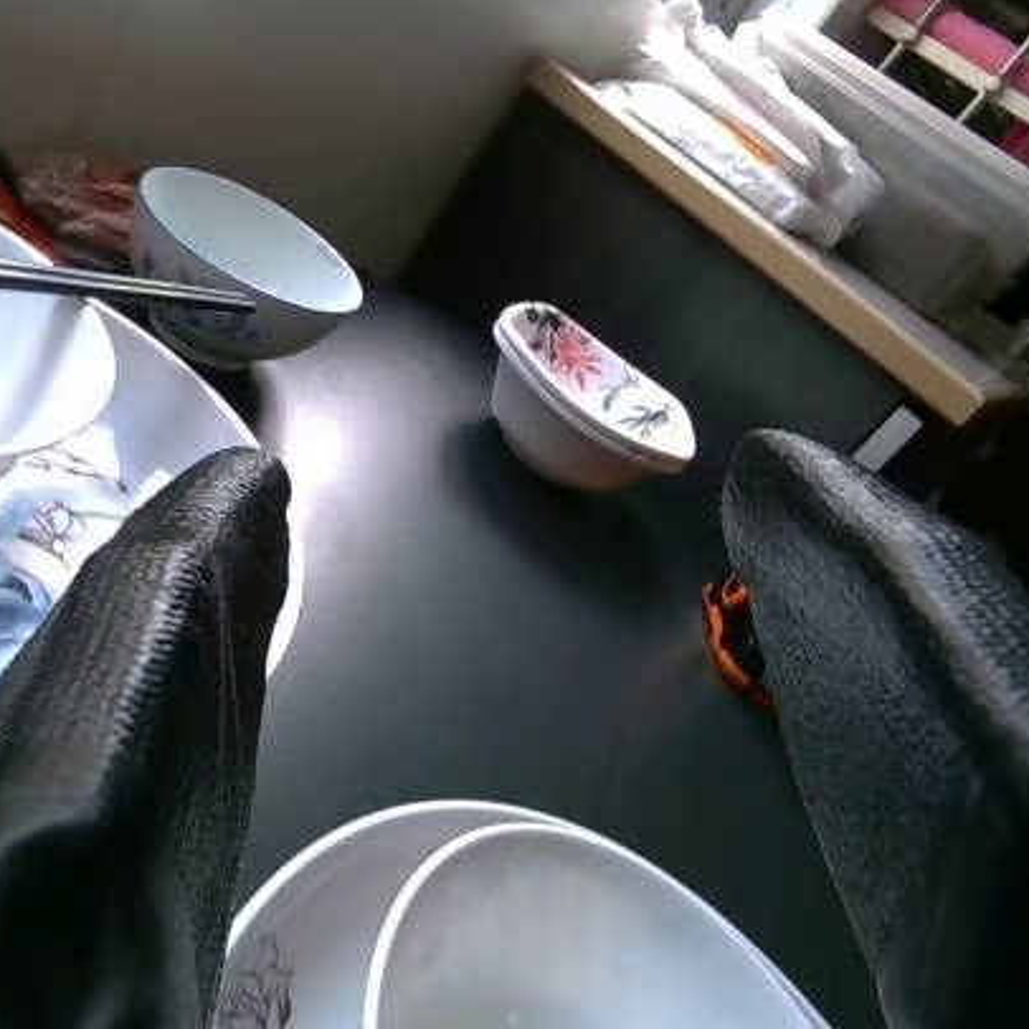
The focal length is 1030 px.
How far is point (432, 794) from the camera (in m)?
0.322
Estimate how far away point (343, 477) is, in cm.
44.7
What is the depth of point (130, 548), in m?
0.075
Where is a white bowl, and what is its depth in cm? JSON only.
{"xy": [584, 419], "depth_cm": 51.6}
